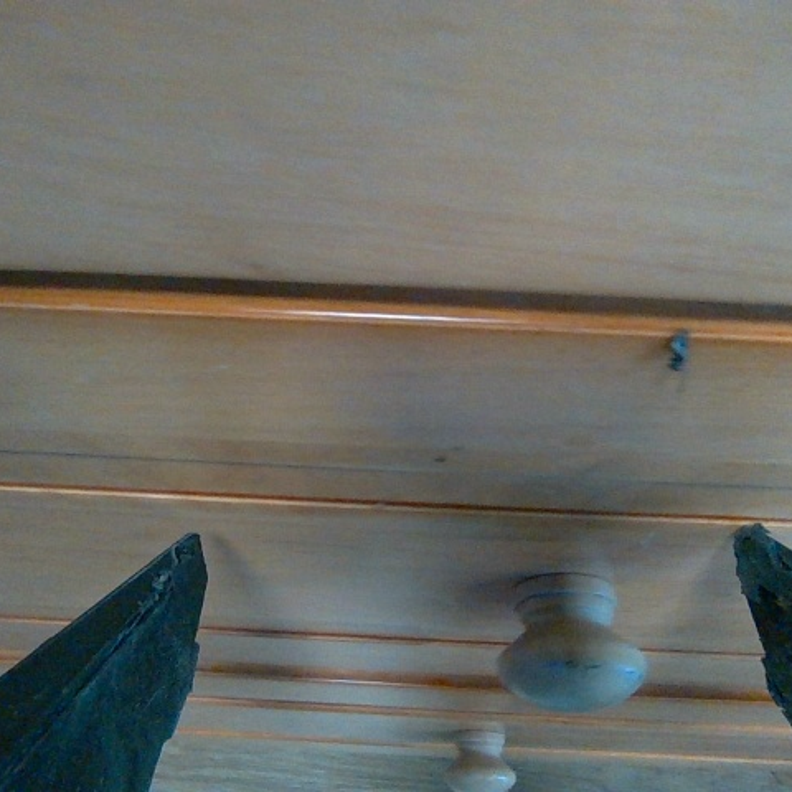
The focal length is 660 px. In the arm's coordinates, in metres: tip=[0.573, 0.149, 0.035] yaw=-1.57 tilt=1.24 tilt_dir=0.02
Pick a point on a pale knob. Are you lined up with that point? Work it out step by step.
Pale knob: pixel (570, 639)
Spot straight below the gripper: (458, 551)
Error right in the image ≈ 0.018 m
Error up in the image ≈ -0.008 m
Image right, in the arm's axes = (cos(yaw), sin(yaw)) = (cos(-1.57), sin(-1.57)) = (0.001, -1.000)
Image up, in the arm's axes = (-sin(yaw), cos(yaw)) = (1.000, 0.001)
Move = error right * image right + error up * image up = 0.018 * (0.001, -1.000) + (-0.008) * (1.000, 0.001) = (-0.008, -0.018) m
Target = tip + move = (0.573, 0.149) + (-0.008, -0.018) = (0.565, 0.131) m
Distance to move = sqrt((-0.008)^2 + (-0.018)^2) = 0.01970 m
Lined up (within 0.02 m)? 0.01970 < 0.02, so yes
